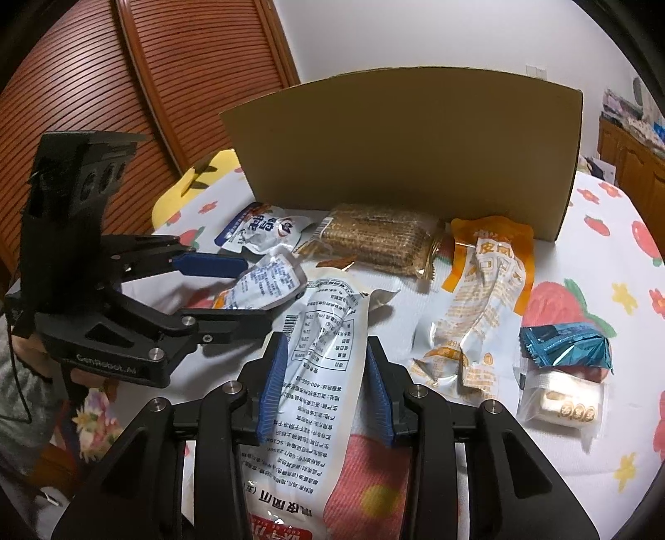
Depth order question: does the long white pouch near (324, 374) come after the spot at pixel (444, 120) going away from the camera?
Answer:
No.
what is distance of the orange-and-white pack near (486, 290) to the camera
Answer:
~0.116 m.
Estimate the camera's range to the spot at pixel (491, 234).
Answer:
~0.145 m.
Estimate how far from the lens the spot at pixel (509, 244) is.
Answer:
~0.133 m.
